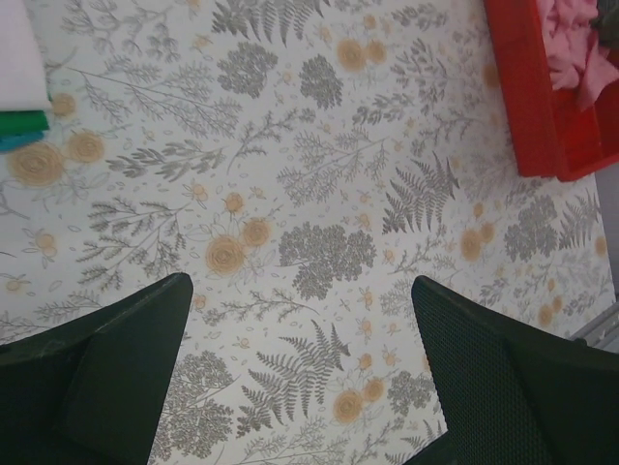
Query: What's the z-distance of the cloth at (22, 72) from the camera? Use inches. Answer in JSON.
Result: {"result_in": 10.7}
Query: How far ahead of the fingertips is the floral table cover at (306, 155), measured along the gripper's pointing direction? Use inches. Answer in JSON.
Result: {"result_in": 10.5}
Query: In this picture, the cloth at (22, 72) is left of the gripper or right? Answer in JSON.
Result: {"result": "left"}
